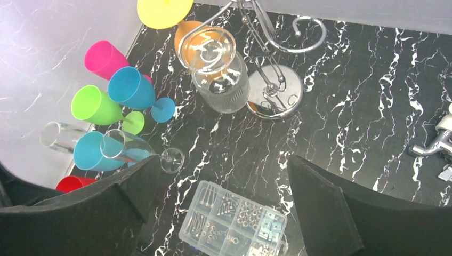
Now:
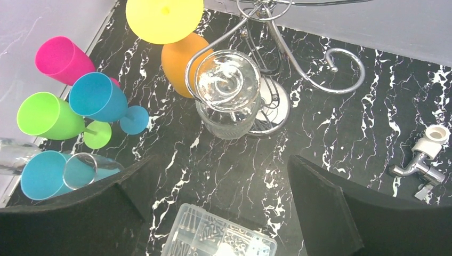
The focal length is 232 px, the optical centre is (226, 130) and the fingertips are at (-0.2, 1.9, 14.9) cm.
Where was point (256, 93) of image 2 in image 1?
[232, 54]
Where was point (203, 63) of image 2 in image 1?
[192, 38]
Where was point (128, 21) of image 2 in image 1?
[139, 13]
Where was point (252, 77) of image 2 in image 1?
[230, 45]
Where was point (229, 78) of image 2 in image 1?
[212, 48]
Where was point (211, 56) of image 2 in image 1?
[199, 32]
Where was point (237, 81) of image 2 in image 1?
[219, 50]
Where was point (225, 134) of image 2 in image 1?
[220, 101]
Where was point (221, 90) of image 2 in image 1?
[206, 58]
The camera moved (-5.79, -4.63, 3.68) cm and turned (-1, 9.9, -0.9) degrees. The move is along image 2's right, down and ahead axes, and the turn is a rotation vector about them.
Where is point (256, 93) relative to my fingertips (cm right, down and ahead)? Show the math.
Match in image 1: (232, 54)
Lens distortion: small
With the camera's turn undone = (232, 54) rotated by (1, -9.9, 0.9) degrees = (193, 48)
Disparity in x = 193 - 256 = -63 px
Pixels from centre = 193 - 226 = -33 px
Depth = (focal length × move right - pixels from centre × move ahead) / disparity = (232 × (-5.79) - (-33) × 3.68) / (-63) = (-1343.28 - (-121.44)) / (-63) = -1221.84 / (-63) = 19.4 cm
Right of the camera = (x - centre x) × depth / focal length = (256 - 226) × 19.4 / 232 = 2.5 cm
Down from the camera = (y - centre y) × depth / focal length = (93 - 130) × 19.4 / 232 = -3.1 cm
From the fingertips = (right, down, depth) - fingertips = (2.5, -3.1, 19.4) - (-0.2, 1.9, 14.9) = (2.7, -5.0, 4.5) cm
Is that point where the fingertips would close? no
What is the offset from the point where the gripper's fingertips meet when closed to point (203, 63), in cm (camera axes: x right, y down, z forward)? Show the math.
Match in image 1: (192, 38)
Lens distortion: small
With the camera's turn undone = (192, 38) rotated by (1, -9.9, 0.9) degrees = (151, 28)
Disparity in x = 151 - 203 = -52 px
Pixels from centre = 151 - 226 = -75 px
Depth = (focal length × move right - pixels from centre × move ahead) / disparity = (232 × (-5.79) - (-75) × 3.68) / (-52) = (-1343.28 - (-276)) / (-52) = -1067.28 / (-52) = 20.5 cm
Right of the camera = (x - centre x) × depth / focal length = (203 - 226) × 20.5 / 232 = -2.0 cm
Down from the camera = (y - centre y) × depth / focal length = (63 - 130) × 20.5 / 232 = -5.9 cm
From the fingertips = (right, down, depth) - fingertips = (-2.0, -5.9, 20.5) - (-0.2, 1.9, 14.9) = (-1.8, -7.8, 5.6) cm
Is that point where the fingertips would close? no
